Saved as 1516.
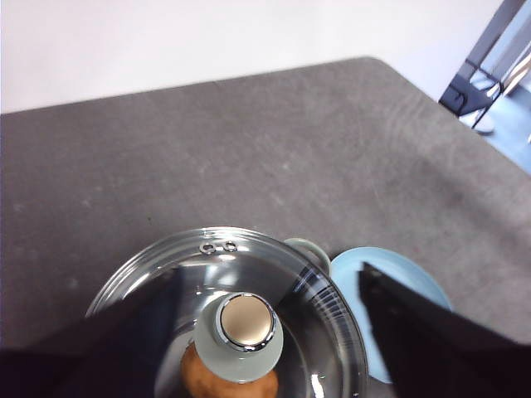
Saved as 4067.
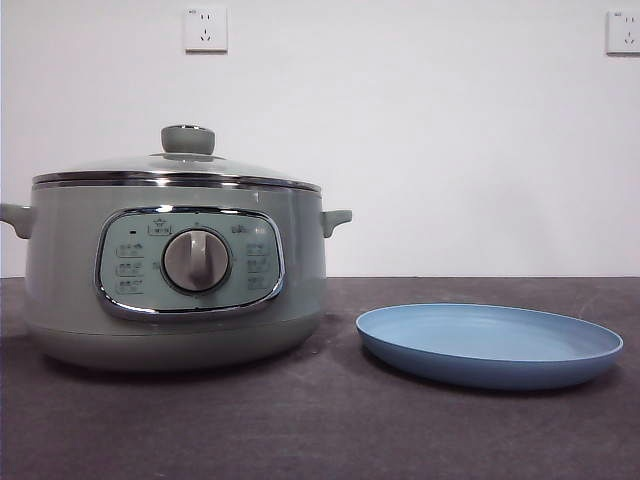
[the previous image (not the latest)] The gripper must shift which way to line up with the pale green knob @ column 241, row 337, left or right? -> left
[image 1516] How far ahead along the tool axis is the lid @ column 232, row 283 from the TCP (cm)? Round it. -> 23 centimetres
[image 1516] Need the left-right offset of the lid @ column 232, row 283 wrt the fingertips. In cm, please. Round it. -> left: 4 centimetres
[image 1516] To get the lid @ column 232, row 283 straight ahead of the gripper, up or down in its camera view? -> down
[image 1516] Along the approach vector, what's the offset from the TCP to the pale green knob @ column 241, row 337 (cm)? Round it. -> 10 centimetres
